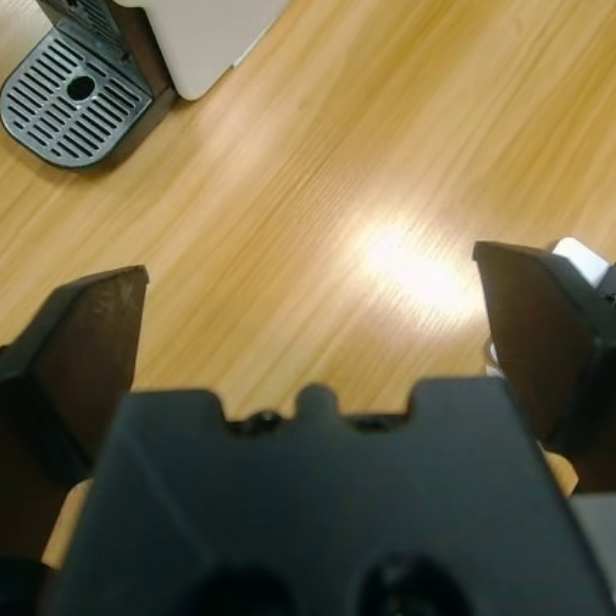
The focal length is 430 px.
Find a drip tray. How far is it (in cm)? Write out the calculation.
Position in the image: (69, 105)
Edge pixels: (19, 66), (116, 143)
Size in pixels = sqrt((116 - 19)**2 + (143 - 66)**2) = 124 px
Physical size ~ 8.3 cm
Distance = focal length * physical size / size in pixels = 430 * 8.3 / 124 = 28.8 cm
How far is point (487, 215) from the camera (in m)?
0.323
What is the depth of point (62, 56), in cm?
28.2
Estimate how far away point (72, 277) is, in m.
0.295
